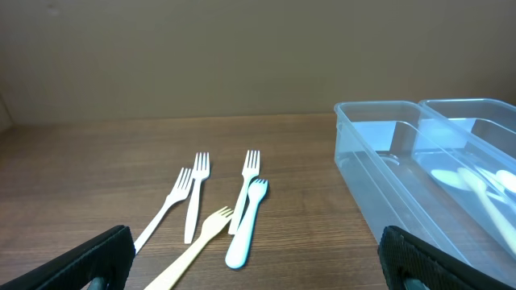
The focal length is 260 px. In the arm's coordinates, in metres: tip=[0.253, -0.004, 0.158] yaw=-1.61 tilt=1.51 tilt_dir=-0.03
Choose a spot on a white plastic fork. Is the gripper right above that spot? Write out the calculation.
White plastic fork: at (178, 196)
Spot straight below the gripper: below the image
Error right in the image ~ -0.119 m
Error up in the image ~ 0.225 m
Image right, in the arm's axes = (cos(yaw), sin(yaw)) = (cos(-1.61), sin(-1.61)) = (-0.039, -0.999)
Image up, in the arm's axes = (-sin(yaw), cos(yaw)) = (0.999, -0.039)
Move = error right * image right + error up * image up = -0.119 * (-0.039, -0.999) + 0.225 * (0.999, -0.039) = (0.229, 0.110) m
Goal = tip + move = (0.253, -0.004) + (0.229, 0.110) = (0.482, 0.106) m
Distance to move = sqrt(0.229**2 + 0.110**2) = 0.254 m
Lined up (within 0.02 m)? 0.254 >= 0.02, so no
